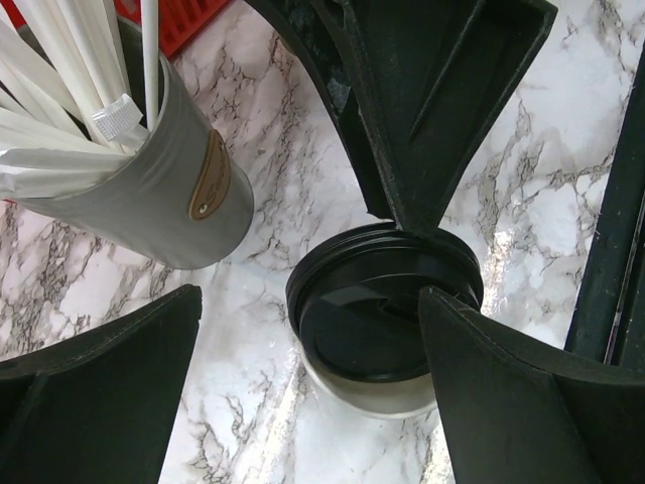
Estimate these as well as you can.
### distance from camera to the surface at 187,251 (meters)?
0.282 m.

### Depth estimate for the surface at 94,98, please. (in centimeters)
19.7 cm.

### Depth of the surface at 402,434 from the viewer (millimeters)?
279 mm.

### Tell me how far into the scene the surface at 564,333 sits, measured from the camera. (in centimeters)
28.7 cm.

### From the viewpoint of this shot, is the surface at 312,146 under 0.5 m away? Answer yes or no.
Yes.

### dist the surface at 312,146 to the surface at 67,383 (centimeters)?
29.0 cm.

